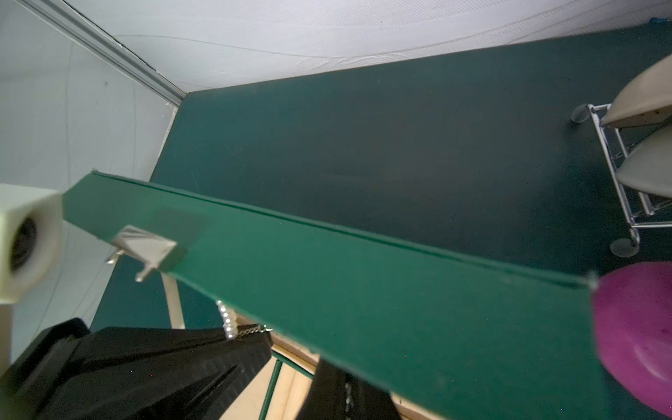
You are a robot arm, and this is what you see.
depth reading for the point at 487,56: 29.1 centimetres
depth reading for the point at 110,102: 47.2 centimetres
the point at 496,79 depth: 27.8 centimetres
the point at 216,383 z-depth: 11.2 centimetres
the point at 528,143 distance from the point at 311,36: 30.8 centimetres
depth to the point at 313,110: 37.8 centimetres
